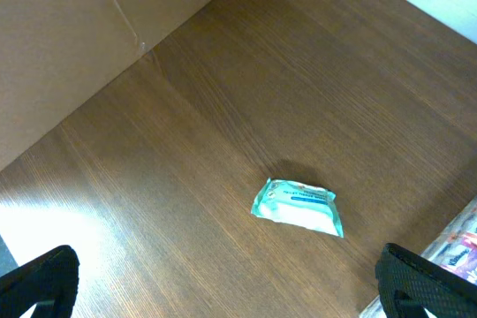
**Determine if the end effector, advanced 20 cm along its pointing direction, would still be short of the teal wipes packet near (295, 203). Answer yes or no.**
Yes

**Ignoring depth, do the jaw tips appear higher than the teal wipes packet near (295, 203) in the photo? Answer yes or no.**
No.

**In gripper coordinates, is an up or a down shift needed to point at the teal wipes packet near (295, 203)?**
Move down.

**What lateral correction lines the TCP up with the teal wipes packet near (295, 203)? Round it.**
8 cm right, approximately.

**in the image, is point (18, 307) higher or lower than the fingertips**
In the image, point (18, 307) appears lower than the fingertips.

